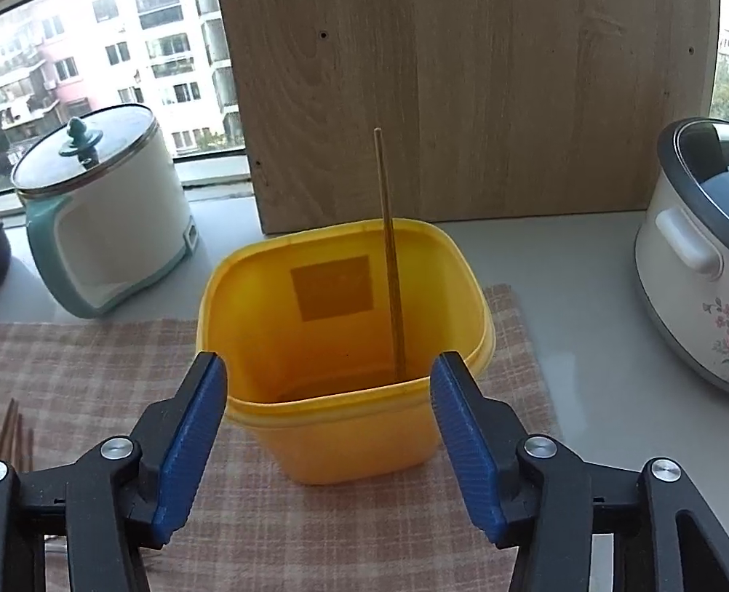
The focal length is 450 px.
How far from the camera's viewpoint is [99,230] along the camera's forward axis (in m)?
0.351

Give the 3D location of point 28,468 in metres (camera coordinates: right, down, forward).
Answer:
(-0.284, 0.161, 0.287)

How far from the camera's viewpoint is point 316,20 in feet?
1.118

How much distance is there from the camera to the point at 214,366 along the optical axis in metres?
0.109

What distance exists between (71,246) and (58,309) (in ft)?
0.438

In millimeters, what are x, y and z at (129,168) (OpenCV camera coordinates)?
(-209, -110, 348)

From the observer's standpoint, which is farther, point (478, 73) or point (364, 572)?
point (478, 73)

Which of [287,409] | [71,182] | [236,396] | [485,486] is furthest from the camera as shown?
[71,182]

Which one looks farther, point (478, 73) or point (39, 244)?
point (478, 73)

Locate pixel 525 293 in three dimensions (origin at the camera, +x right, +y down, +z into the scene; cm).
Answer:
(15.3, 0.0, 40.7)

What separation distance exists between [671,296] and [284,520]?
1.130 feet

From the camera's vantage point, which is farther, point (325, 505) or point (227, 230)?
point (227, 230)

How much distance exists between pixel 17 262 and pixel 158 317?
0.924 feet

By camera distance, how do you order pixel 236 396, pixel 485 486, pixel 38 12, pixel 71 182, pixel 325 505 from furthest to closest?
pixel 38 12 → pixel 71 182 → pixel 325 505 → pixel 236 396 → pixel 485 486

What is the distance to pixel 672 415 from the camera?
0.996ft

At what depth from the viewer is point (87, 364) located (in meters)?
0.364

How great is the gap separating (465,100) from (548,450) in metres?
0.387

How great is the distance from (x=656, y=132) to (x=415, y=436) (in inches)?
17.33

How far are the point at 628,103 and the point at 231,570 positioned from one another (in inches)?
21.96

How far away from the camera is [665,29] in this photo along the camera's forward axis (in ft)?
1.102

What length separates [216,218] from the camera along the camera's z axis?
50.8 centimetres

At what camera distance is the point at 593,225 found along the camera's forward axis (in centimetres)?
46.8

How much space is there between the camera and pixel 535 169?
44.3 centimetres
